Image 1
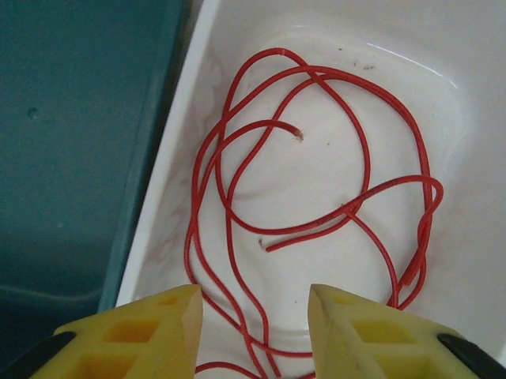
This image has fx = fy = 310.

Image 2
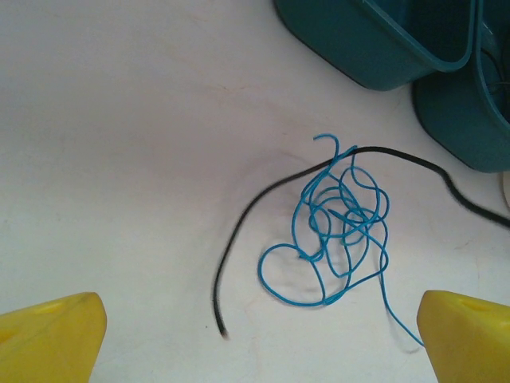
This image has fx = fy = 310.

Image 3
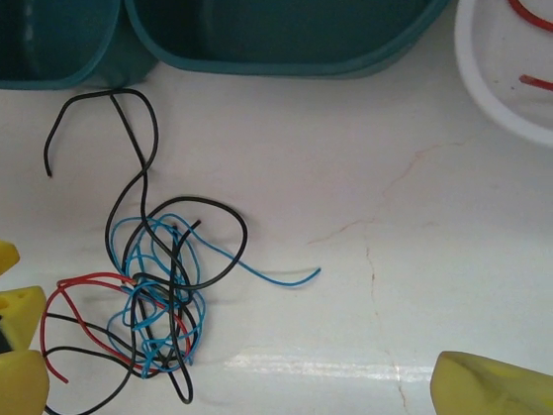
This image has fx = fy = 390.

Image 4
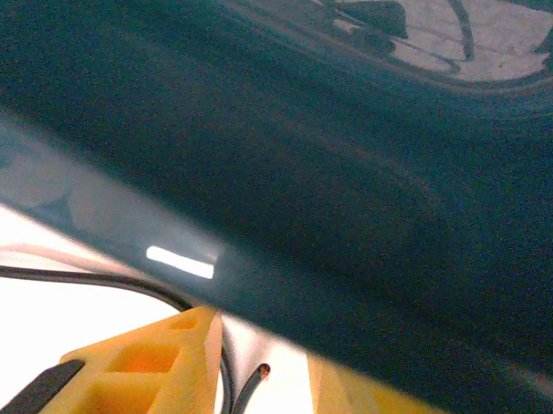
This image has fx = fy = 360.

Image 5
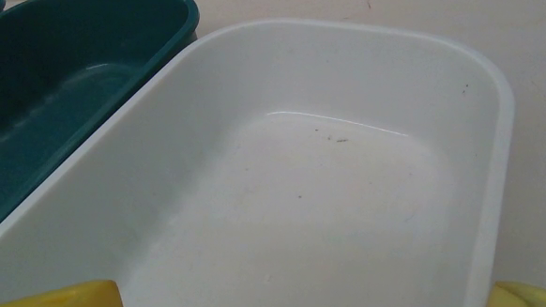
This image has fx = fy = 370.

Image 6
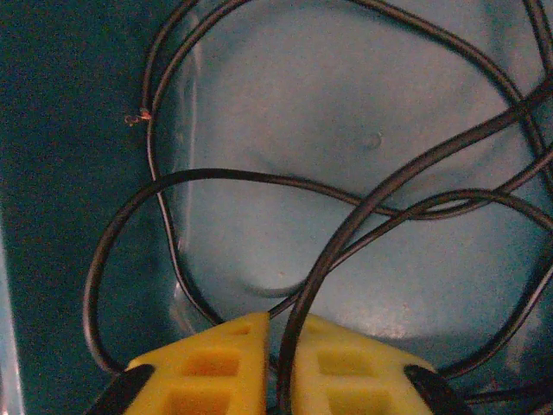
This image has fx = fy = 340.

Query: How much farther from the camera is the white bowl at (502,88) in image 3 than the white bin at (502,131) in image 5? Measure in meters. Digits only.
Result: 0.061
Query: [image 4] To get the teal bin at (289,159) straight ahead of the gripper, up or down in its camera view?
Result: up
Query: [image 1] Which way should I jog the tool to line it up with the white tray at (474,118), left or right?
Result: right
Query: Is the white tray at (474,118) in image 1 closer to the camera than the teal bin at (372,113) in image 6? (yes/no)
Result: No
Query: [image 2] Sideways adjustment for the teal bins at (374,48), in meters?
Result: right 0.081
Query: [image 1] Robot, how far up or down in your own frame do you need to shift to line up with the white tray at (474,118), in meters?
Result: up 0.032
